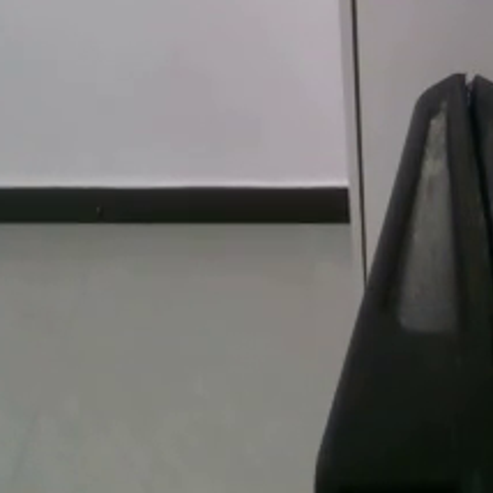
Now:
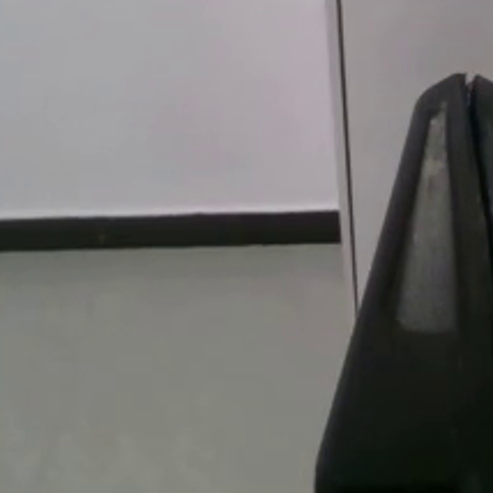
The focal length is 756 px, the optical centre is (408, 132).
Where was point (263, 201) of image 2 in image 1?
[270, 175]
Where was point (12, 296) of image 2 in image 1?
[0, 269]
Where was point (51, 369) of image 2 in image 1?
[37, 349]
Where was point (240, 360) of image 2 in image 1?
[240, 345]
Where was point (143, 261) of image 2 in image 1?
[141, 237]
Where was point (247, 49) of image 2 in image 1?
[254, 3]
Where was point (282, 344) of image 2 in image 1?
[285, 329]
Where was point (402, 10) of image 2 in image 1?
out of view
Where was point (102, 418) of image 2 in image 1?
[89, 402]
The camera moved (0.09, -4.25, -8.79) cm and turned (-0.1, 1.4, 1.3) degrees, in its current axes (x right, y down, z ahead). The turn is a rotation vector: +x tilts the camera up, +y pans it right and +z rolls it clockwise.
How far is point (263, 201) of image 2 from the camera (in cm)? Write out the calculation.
In image 1: (270, 175)
Lens distortion: small
Corrected for the turn = (270, 175) rotated by (0.1, -1.4, -1.3) degrees = (252, 177)
Parallax in y = 177 − 201 = -24 px
Pixels from centre = 177 − 132 = 45 px
Depth = (focal length × move down − pixels from centre × move ahead) ÷ parallax = (756 × (-4.25) − 45 × (-8.79)) ÷ (-24) = (-3213 − (-395.55)) ÷ (-24) = -2817.45 ÷ (-24) = 117.4 cm
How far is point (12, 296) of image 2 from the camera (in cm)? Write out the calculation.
In image 1: (0, 269)
Lens distortion: small
Corrected for the turn = (0, 269) rotated by (0.1, -1.4, -1.3) degrees = (-21, 279)
Parallax in x = -21 − 12 = -33 px
Pixels from centre = -21 − 408 = -429 px
Depth = (focal length × move right − pixels from centre × move ahead) ÷ parallax = (756 × 0.09 − (-429) × (-8.79)) ÷ (-33) = (68.04 − 3770.91) ÷ (-33) = -3702.87 ÷ (-33) = 112.2 cm
